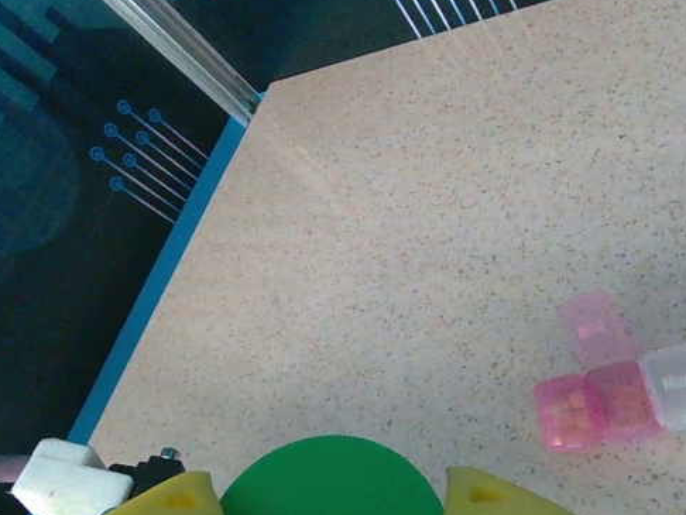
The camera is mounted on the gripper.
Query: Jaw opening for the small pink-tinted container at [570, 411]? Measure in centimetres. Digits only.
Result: 3.3
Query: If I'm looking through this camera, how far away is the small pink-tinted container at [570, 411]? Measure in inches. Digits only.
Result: 11.8
